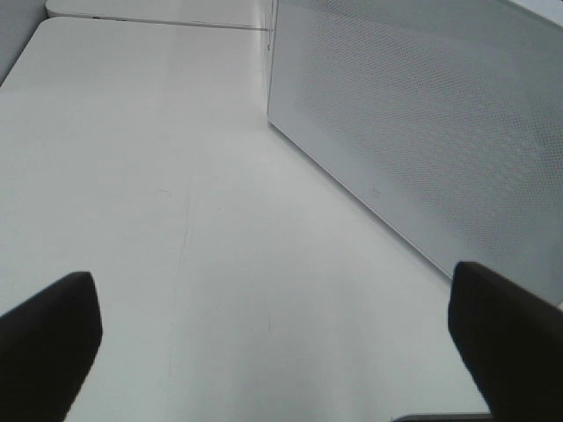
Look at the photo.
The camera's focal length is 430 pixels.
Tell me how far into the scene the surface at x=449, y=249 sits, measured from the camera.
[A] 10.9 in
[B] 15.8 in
B
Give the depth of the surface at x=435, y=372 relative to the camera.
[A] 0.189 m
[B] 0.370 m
B
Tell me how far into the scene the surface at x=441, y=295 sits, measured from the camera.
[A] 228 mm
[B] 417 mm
B
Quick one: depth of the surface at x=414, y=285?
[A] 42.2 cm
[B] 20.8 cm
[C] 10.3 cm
A
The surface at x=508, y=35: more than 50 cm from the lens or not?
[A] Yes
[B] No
B
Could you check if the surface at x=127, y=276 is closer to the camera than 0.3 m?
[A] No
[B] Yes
A
